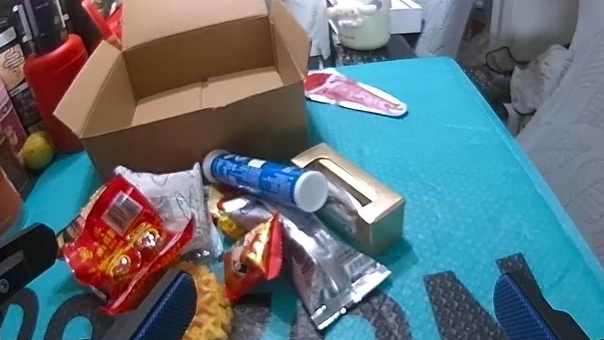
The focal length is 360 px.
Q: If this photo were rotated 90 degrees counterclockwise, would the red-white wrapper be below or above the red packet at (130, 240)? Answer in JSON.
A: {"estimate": "above"}
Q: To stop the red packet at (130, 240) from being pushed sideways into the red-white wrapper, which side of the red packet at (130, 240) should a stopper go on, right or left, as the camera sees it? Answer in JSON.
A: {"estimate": "right"}
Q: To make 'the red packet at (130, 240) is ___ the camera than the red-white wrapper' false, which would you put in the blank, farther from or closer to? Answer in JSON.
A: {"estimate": "farther from"}
